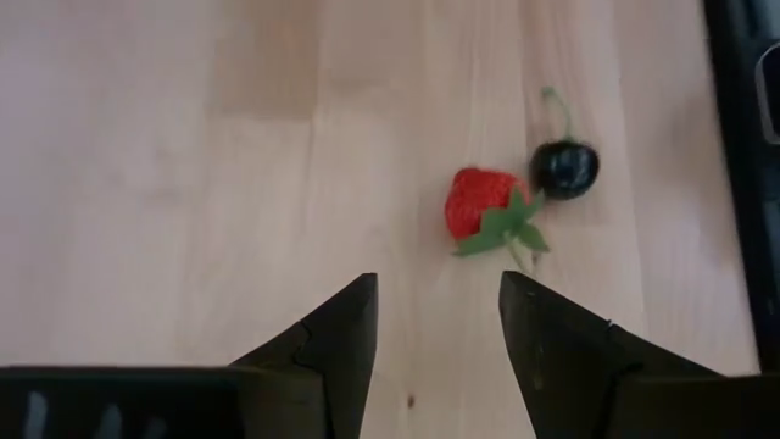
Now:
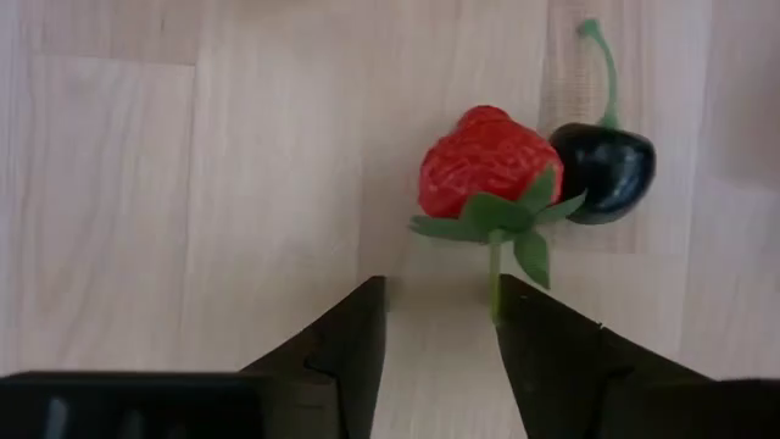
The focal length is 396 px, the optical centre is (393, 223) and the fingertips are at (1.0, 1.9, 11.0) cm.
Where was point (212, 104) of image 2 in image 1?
[322, 151]
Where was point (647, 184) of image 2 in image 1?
[597, 172]
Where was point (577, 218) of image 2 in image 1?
[555, 197]
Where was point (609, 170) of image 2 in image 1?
[572, 166]
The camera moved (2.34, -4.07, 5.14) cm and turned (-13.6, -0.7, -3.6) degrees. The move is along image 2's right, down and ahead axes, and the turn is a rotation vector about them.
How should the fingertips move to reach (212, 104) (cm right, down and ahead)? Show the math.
In image 1: (322, 151)
Lens distortion: small
Without the rotation = (322, 151) rotated by (13.6, 0.7, 3.6) degrees = (330, 43)
Shift in x = 330 − 212 = 118 px
Pixels from centre = 330 − 393 = -63 px
Depth = (focal length × move right − pixels from centre × move ahead) / shift = (396 × 2.34 − (-63) × 5.14) / 118 = (926.64 − (-323.82)) / 118 = 1250.46 / 118 = 10.6 cm
Right of the camera = (x − centre x) × depth / focal length = (212 − 393) × 10.6 / 396 = -4.8 cm
Down from the camera = (y − centre y) × depth / focal length = (104 − 223) × 10.6 / 396 = -3.2 cm
From the fingertips = (right, down, depth) − fingertips = (-4.8, -3.2, 10.6) − (1.0, 1.9, 11.0) = (-5.8, -5.1, -0.4) cm
Between the fingers? no
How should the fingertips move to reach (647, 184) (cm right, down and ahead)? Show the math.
In image 1: (597, 172)
Lens distortion: small
Without the rotation = (597, 172) rotated by (13.6, 0.7, 3.6) degrees = (621, 85)
Shift in y = 85 − 184 = -99 px
Pixels from centre = 85 − 223 = -138 px
Depth = (focal length × move down − pixels from centre × move ahead) / shift = (396 × (-4.07) − (-138) × 5.14) / (-99) = (-1611.72 − (-709.32)) / (-99) = -902.4 / (-99) = 9.1 cm
Right of the camera = (x − centre x) × depth / focal length = (647 − 393) × 9.1 / 396 = 5.8 cm
Down from the camera = (y − centre y) × depth / focal length = (184 − 223) × 9.1 / 396 = -0.9 cm
From the fingertips = (right, down, depth) − fingertips = (5.8, -0.9, 9.1) − (1.0, 1.9, 11.0) = (4.8, -2.8, -1.9) cm
Between the fingers? no
